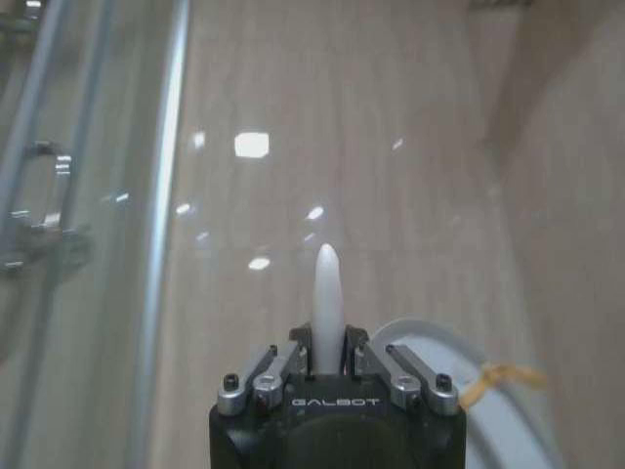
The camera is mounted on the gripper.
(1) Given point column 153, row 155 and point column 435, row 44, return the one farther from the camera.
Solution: Depth comparison of point column 153, row 155 and point column 435, row 44: the farther is point column 435, row 44.
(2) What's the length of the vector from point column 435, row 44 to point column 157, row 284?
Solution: Between point column 435, row 44 and point column 157, row 284, the distance is 118 centimetres.
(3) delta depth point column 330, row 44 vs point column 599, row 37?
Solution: Point column 330, row 44 sits deeper in the scene than point column 599, row 37, by 43 centimetres.
